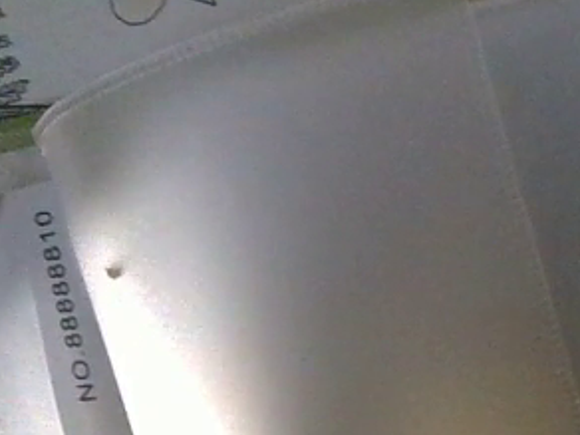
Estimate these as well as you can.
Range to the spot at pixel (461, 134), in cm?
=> Approx. 8.4 cm.
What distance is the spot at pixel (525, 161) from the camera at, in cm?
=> Approx. 8.4 cm.
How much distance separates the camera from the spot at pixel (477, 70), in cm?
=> Approx. 8.4 cm.
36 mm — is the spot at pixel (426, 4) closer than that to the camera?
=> No.
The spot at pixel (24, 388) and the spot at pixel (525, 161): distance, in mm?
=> Approx. 71 mm.
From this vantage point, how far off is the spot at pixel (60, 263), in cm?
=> Approx. 10.3 cm.
